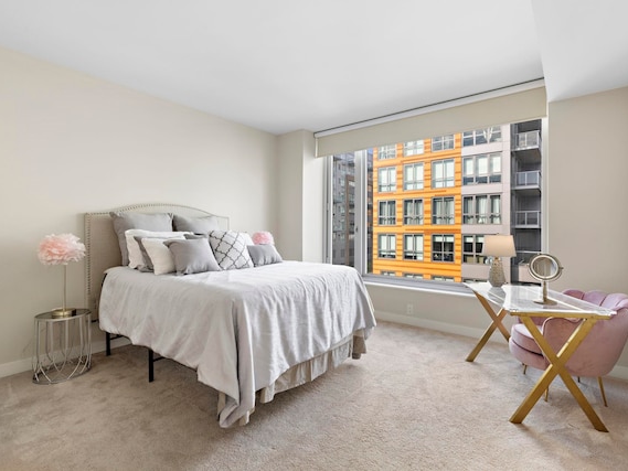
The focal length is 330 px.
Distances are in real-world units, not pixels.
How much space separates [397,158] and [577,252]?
2.24m

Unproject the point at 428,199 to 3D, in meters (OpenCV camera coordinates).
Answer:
(1.40, -0.44, 4.03)

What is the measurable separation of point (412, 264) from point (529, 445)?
8.52 feet

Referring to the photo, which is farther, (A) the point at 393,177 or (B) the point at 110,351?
(A) the point at 393,177

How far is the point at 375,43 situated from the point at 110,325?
307cm

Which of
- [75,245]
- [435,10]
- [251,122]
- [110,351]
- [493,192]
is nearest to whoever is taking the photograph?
[435,10]

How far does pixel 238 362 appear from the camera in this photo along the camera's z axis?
5.75ft

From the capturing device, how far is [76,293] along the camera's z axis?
9.59 ft

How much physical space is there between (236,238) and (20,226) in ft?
5.48

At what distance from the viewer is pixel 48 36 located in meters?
2.39

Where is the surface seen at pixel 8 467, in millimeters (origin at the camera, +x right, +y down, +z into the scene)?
(-1441, 1093, 1552)

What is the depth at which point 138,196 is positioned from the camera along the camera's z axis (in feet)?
10.8

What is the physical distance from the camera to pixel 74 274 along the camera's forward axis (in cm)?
290

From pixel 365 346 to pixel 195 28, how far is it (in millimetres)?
2823

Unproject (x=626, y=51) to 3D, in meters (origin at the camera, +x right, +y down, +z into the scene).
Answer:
(1.96, -1.16, 2.08)

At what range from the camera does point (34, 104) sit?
2672 mm

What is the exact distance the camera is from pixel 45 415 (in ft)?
6.53

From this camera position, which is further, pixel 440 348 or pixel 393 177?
pixel 393 177

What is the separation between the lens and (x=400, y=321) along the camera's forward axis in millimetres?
3949

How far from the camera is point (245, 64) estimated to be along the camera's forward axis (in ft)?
9.08

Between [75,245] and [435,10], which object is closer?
[435,10]

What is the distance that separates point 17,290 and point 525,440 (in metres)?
3.64

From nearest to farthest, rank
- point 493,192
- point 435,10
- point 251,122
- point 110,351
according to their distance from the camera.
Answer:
point 435,10, point 110,351, point 493,192, point 251,122
